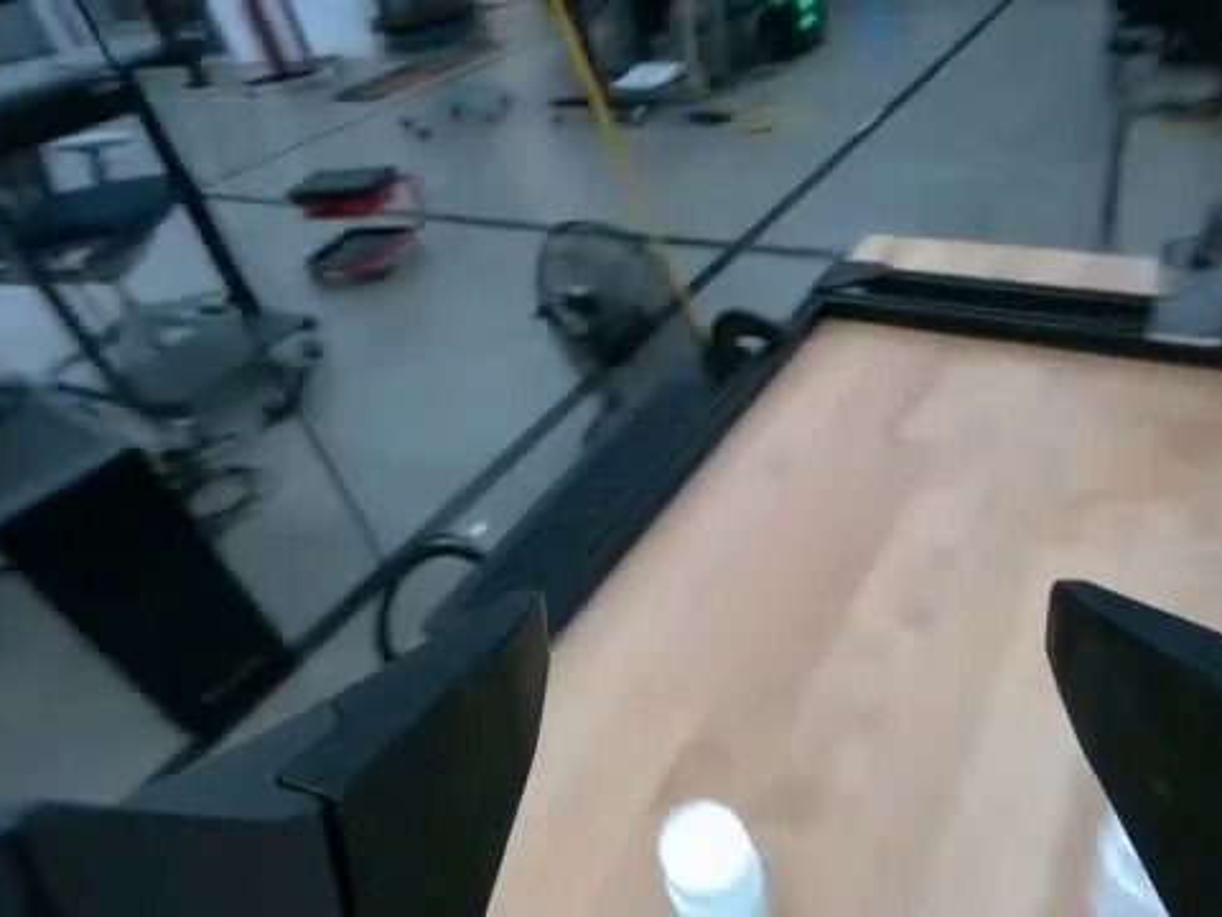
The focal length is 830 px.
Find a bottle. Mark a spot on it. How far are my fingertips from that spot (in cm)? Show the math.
Where the fingertips would meet: at (793, 611), depth ≈ 11.0 cm
Bottle: at (706, 849), depth ≈ 32.7 cm
Forward = object depth − fingertip depth = 32.7 − 11.0 = 21.7 cm
Right of the fingertips ≈ -1.4 cm
Down from the fingertips ≈ 13.3 cm
Total distance = √(forward² + right² + down²) = √(21.7² + (-1.4)² + 13.3²) = 25.5 cm
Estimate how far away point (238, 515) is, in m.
2.11
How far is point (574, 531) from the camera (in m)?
0.58
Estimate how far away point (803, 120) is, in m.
3.98
